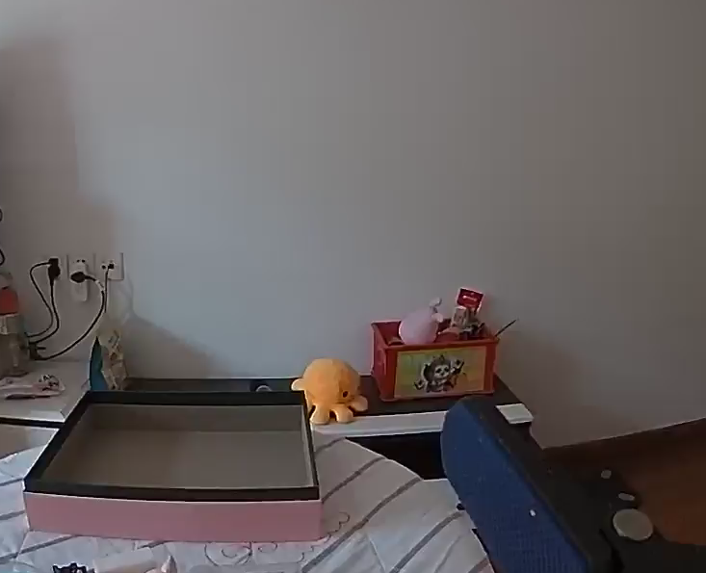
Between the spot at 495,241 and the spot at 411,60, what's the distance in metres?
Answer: 0.6
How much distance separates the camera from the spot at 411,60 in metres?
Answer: 1.7
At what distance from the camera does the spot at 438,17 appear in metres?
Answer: 1.7
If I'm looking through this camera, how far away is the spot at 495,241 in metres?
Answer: 1.8
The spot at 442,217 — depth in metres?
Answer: 1.8
